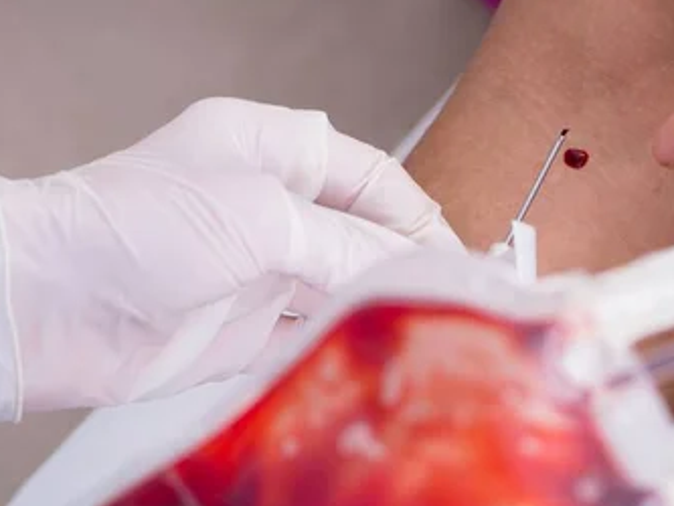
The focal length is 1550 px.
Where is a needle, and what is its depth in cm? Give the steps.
Location: (539, 181)
Endpoints: (507, 243), (567, 130)
Size in the image = √((567 - 507)² + (243 - 130)²) = 128 px
Actual size ≈ 2.7 cm
Depth = focal length × actual size / size in the image = 1550 × 2.7 / 128 = 32.7 cm
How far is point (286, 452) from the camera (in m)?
0.218
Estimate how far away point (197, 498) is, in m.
0.220
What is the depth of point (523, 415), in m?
0.212
